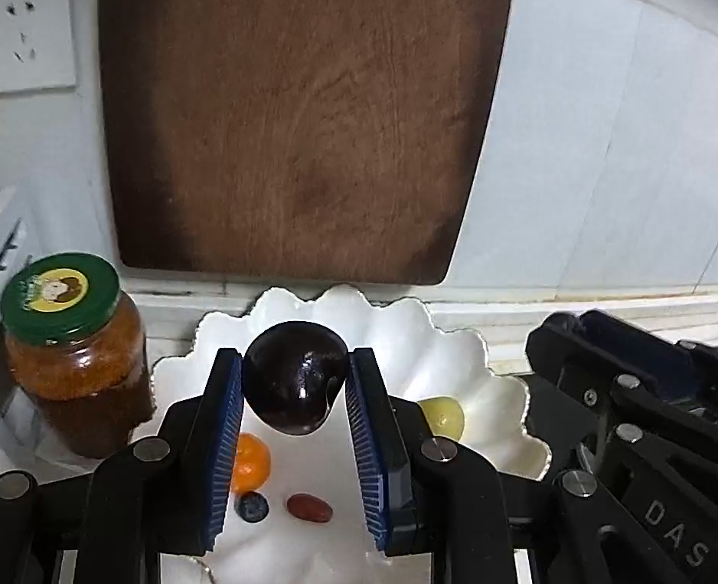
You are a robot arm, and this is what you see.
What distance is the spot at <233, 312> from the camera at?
414 mm.
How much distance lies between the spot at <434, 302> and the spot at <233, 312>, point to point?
Best guess: 190 mm.
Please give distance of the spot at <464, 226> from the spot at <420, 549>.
Best guess: 355 mm.
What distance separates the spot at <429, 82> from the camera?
Around 284 mm.
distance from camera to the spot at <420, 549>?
I'd estimate 70 mm.
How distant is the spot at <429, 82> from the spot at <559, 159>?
I get 156 mm.
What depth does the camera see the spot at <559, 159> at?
Depth: 370 mm.
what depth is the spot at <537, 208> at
400 mm.
